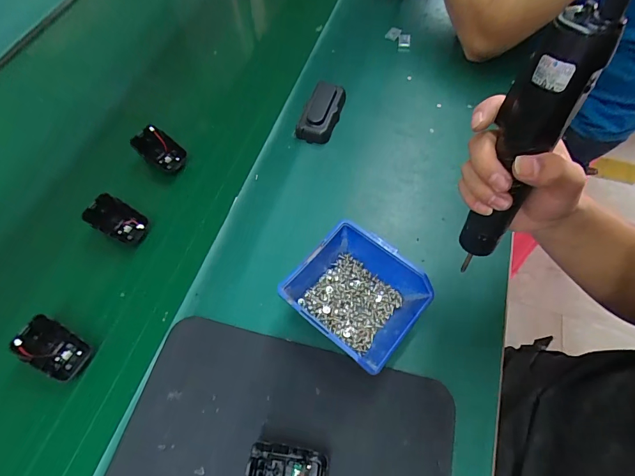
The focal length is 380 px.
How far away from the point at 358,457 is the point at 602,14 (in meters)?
0.372

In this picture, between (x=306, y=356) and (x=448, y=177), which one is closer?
(x=306, y=356)

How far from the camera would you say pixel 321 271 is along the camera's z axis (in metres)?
0.430

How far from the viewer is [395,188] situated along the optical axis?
498 millimetres

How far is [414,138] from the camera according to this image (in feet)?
1.769

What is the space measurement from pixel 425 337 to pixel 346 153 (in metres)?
0.263

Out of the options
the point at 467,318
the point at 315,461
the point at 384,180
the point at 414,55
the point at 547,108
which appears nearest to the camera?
the point at 547,108

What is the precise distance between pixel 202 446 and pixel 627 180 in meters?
1.663

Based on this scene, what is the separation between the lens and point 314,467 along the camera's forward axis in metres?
0.335

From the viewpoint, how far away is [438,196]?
0.490 meters

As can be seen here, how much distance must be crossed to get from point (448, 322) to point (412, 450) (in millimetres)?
138

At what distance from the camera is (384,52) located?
606 millimetres

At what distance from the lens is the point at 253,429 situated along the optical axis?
1.185 feet

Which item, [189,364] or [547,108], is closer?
[547,108]

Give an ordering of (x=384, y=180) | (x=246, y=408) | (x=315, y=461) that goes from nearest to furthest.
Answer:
(x=315, y=461), (x=246, y=408), (x=384, y=180)

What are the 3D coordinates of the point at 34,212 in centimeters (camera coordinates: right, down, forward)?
(-71.8, -6.6, 96.4)

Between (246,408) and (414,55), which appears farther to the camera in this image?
(414,55)

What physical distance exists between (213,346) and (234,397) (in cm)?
5.7

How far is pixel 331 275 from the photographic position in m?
0.428

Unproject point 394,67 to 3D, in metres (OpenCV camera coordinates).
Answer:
(0.121, -0.267, 0.597)

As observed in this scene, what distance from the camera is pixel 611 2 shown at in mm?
200

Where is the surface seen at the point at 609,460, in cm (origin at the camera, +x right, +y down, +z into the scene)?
(22.0, 16.8, 28.7)

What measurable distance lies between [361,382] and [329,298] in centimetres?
9.1
